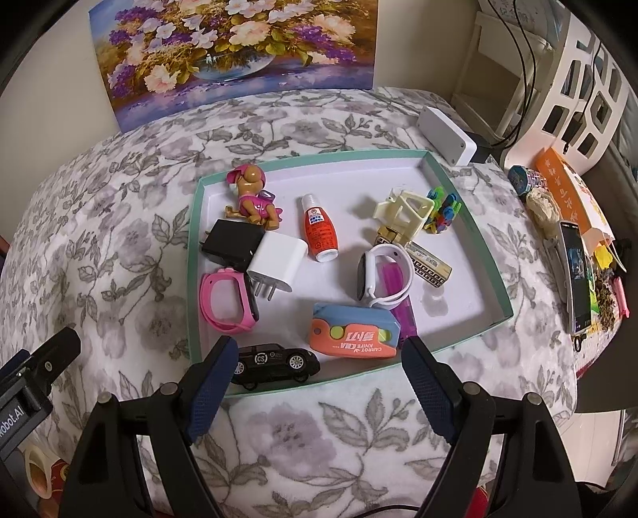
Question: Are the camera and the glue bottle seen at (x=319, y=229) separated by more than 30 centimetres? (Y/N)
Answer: N

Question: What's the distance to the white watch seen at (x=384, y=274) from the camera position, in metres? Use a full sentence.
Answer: The camera is separated from the white watch seen at (x=384, y=274) by 0.226 metres.

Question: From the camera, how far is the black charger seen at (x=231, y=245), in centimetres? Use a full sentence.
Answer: In camera coordinates, the black charger seen at (x=231, y=245) has a depth of 21.0 centimetres.

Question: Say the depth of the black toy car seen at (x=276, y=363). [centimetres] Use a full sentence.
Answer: Relative to the camera, the black toy car seen at (x=276, y=363) sits at a depth of 16.8 centimetres.

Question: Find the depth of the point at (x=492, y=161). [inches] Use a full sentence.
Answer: The camera is separated from the point at (x=492, y=161) by 12.8 inches.

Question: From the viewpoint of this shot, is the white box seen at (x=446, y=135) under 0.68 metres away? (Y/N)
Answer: Y

